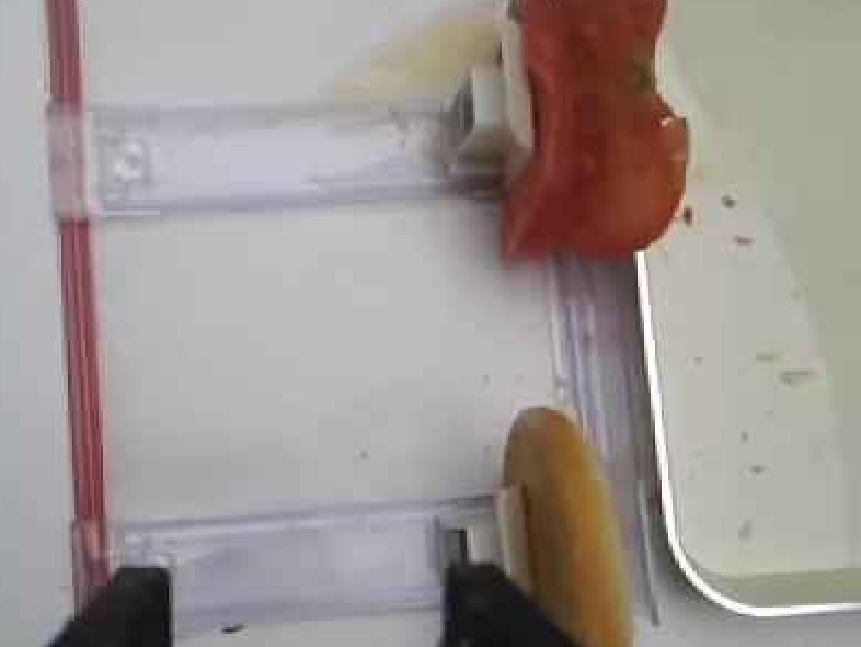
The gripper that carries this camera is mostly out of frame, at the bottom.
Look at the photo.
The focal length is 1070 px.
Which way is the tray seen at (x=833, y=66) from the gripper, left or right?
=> right
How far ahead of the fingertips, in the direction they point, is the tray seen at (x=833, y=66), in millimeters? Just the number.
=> 288
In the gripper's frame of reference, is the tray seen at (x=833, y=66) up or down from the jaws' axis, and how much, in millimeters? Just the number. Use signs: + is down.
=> -39
